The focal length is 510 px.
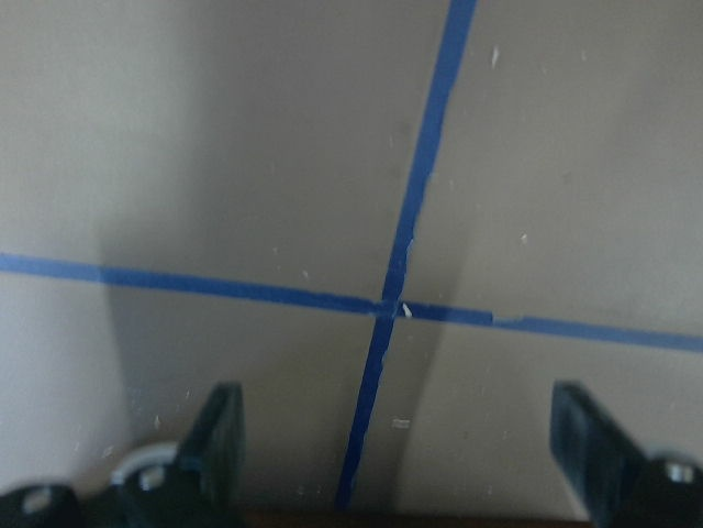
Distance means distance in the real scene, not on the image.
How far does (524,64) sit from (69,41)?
0.181m

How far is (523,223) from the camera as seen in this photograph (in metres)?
0.243

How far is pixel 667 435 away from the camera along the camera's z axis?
0.313 metres

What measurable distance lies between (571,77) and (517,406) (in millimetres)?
182

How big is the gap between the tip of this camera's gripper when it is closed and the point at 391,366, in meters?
0.124

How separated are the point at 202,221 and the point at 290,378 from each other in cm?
10.1

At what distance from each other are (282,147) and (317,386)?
135 mm

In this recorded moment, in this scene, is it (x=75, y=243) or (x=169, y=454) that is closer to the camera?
(x=75, y=243)

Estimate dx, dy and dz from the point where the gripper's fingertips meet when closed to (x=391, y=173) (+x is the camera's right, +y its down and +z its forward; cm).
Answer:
(0.3, -7.9, 7.0)

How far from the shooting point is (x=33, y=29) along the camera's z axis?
19.8 centimetres

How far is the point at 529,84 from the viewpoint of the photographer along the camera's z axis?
213mm

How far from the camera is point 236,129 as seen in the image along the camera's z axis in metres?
0.218

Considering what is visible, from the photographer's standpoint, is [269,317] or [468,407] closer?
[269,317]

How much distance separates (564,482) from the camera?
33.1 centimetres

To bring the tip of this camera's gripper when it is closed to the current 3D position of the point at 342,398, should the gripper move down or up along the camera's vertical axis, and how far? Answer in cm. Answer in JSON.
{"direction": "down", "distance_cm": 3.8}

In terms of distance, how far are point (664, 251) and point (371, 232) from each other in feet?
0.475

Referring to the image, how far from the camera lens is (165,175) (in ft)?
0.746

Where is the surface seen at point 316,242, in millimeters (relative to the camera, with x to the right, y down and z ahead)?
(-21, -10, 245)

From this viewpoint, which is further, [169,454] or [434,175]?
[169,454]

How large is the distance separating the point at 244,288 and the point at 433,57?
13.8 cm

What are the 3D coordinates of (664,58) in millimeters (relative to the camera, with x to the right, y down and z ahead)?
(124, -84, 210)

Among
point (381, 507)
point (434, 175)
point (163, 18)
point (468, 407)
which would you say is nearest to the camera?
point (163, 18)

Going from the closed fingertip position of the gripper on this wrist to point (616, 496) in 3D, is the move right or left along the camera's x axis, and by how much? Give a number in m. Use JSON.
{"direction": "right", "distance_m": 0.029}

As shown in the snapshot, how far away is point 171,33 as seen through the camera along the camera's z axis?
20.0 cm

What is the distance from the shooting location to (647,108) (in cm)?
21.9

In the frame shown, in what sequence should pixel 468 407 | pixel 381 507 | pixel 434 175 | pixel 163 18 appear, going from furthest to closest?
pixel 381 507 → pixel 468 407 → pixel 434 175 → pixel 163 18

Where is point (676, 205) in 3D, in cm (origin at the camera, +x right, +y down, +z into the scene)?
(14.8, -2.7, 24.1)
